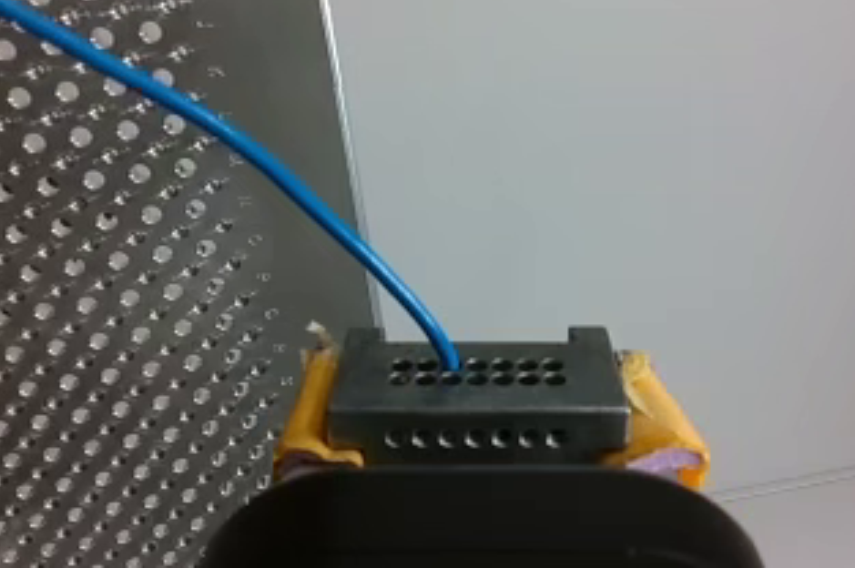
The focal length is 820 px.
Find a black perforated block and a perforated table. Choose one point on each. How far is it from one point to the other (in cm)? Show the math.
Black perforated block: at (482, 386), depth ≈ 11.6 cm
Perforated table: at (45, 323), depth ≈ 39.5 cm
Offset in the image plane ≈ 20.2 cm
Depth offset = 39.5 − 11.6 = 27.9 cm
Distance = √(offset in the image plane² + depth offset²) = √(20.2² + 27.9²) = 34.4 cm
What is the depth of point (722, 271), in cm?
120.2
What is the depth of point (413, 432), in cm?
11.2
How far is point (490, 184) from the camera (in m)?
1.002
